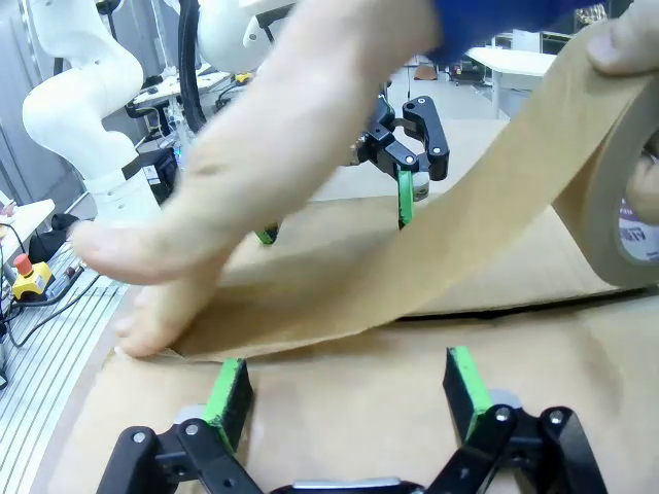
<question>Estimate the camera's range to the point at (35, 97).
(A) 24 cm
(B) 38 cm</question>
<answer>B</answer>
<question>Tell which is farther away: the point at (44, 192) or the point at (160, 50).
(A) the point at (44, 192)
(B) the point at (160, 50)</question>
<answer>B</answer>
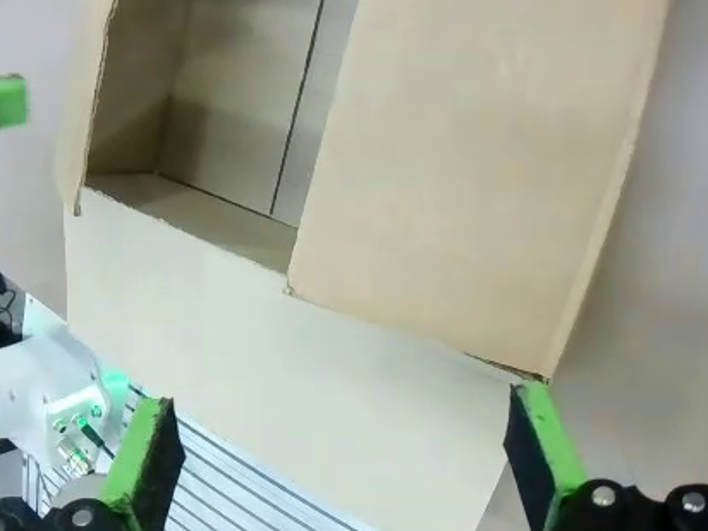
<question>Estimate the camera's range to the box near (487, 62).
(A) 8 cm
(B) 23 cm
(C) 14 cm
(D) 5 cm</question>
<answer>B</answer>
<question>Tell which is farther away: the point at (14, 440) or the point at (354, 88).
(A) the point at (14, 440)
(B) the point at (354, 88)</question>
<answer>A</answer>
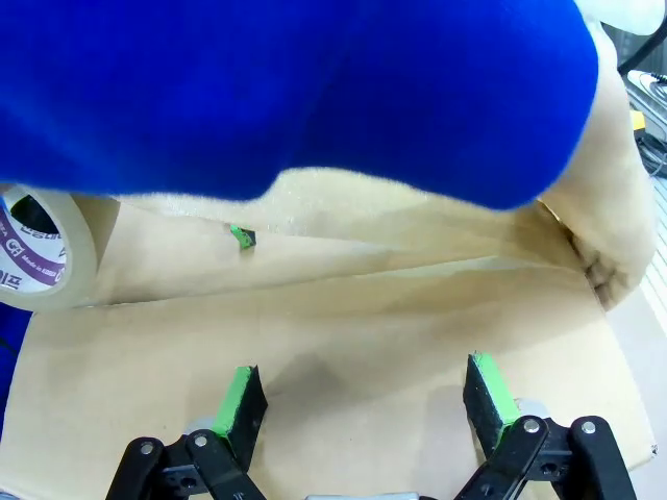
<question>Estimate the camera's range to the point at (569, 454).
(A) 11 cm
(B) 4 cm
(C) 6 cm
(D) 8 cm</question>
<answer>D</answer>
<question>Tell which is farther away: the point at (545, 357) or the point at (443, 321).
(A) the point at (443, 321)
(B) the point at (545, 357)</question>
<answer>A</answer>
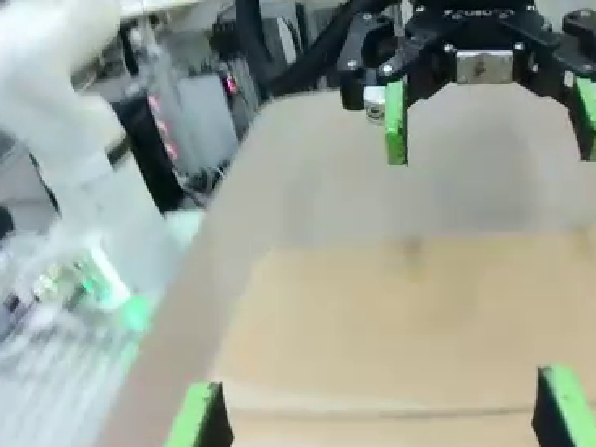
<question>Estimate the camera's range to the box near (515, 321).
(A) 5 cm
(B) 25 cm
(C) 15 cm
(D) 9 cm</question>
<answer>B</answer>
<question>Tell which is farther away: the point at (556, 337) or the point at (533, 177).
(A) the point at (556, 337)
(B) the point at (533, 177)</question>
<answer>B</answer>
